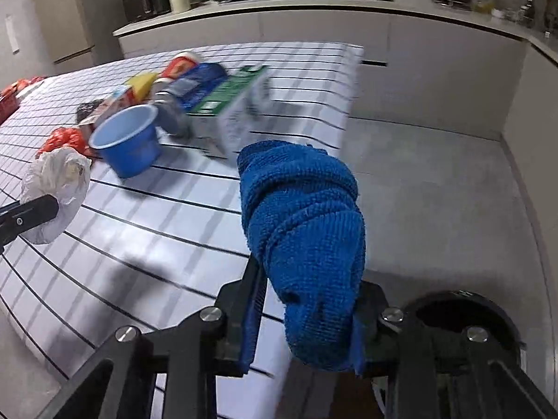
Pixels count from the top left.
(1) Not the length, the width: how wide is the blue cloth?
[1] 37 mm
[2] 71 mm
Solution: [1]
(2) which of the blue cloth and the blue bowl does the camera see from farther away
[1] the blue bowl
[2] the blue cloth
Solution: [1]
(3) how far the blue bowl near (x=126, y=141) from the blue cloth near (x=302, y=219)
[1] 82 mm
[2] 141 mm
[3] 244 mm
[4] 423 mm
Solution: [3]
